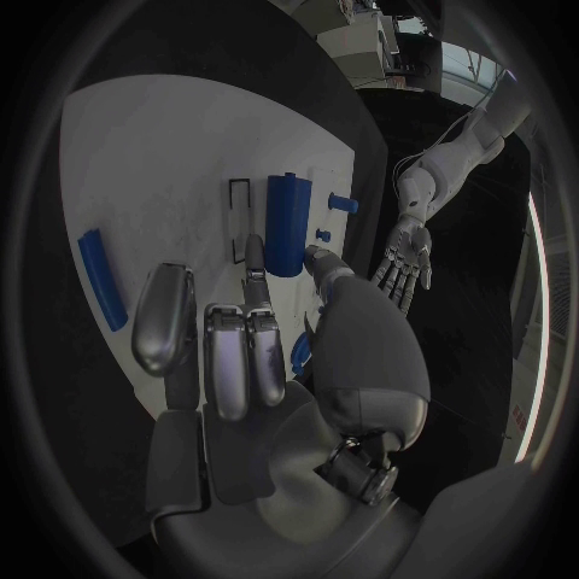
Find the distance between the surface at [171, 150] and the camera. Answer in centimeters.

7.7cm

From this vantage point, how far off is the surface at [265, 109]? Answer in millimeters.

116mm

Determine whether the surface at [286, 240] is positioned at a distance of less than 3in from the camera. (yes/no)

no

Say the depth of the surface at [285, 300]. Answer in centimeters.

22.5cm

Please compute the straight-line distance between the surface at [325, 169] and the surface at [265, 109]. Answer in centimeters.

11.7cm

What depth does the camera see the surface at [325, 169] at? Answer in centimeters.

20.5cm

